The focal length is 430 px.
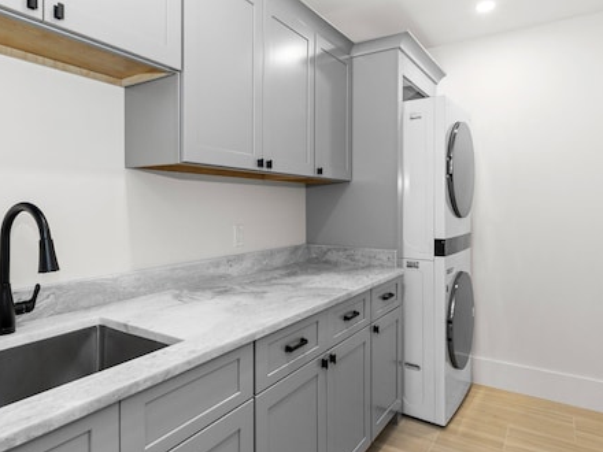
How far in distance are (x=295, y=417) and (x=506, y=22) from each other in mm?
2783

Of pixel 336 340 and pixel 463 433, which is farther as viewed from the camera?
pixel 463 433

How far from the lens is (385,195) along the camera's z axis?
103 inches

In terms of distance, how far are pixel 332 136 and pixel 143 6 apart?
1.34m

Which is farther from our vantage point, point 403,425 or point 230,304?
point 403,425

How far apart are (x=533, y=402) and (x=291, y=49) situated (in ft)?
8.81

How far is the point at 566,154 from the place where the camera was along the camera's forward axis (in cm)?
295

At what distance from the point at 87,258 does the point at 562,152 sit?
2891 millimetres

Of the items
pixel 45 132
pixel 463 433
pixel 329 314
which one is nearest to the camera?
pixel 45 132

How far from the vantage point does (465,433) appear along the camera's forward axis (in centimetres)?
249

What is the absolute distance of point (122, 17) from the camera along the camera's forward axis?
133 centimetres

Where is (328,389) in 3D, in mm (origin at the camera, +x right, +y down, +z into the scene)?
(103, 655, 1718)

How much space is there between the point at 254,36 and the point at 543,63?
2.10 metres

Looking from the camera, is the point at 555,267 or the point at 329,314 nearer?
the point at 329,314

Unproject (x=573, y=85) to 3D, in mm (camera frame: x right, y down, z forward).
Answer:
(1696, -875, 2937)

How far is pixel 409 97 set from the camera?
2940 millimetres

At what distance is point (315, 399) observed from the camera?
1.63 metres

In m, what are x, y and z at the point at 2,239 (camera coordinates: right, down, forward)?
(-0.87, 0.04, 1.20)

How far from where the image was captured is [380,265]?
2.64 meters

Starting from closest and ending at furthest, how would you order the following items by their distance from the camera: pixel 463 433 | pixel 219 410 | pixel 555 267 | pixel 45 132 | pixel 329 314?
pixel 219 410, pixel 45 132, pixel 329 314, pixel 463 433, pixel 555 267

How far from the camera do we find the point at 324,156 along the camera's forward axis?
8.03 ft

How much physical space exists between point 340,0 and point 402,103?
0.67m

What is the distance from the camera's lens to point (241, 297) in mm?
1742
